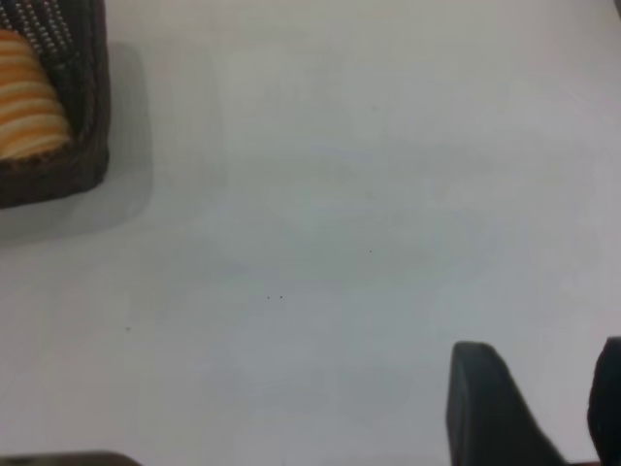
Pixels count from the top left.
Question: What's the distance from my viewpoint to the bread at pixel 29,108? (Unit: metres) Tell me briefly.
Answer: 0.455 m or so.

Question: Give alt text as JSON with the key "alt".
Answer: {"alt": "A pale tabletop with a dark basket holding a ridged, bread-like item at the left edge and black gripper fingers at the lower right."}

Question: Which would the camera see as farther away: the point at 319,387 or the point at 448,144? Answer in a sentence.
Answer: The point at 448,144 is more distant.

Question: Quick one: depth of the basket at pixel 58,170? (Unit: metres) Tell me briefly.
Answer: 0.399 m or so.

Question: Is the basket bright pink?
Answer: No, it's dark, blackish brown.

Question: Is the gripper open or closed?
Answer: It looks open, with a gap between its fingers.

